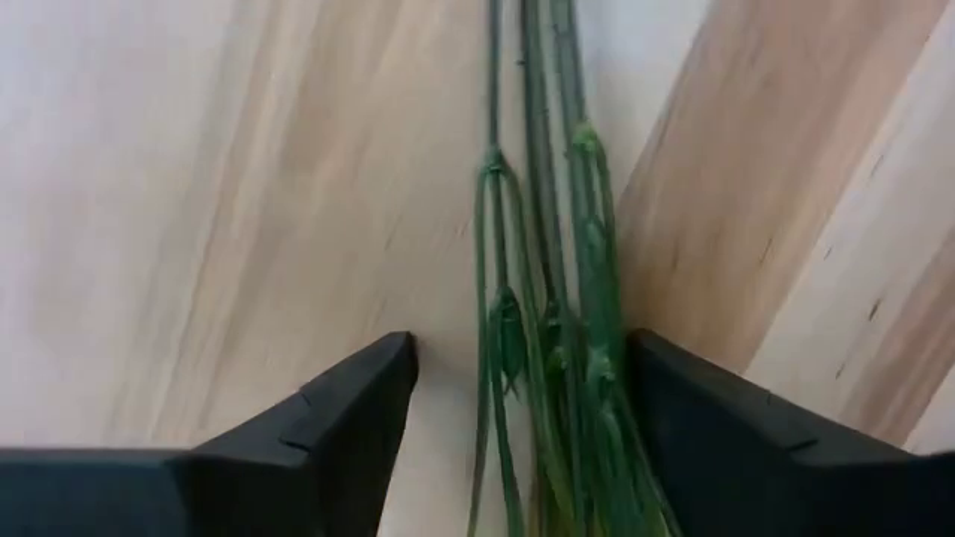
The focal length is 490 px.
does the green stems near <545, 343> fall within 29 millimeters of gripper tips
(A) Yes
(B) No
(A) Yes
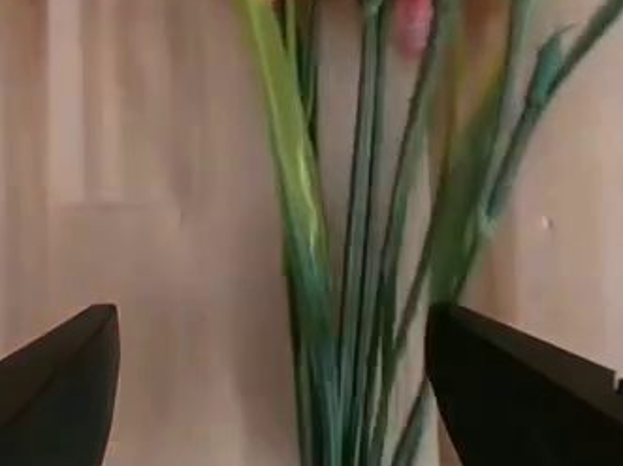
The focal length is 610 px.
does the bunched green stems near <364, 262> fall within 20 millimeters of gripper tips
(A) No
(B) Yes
(A) No
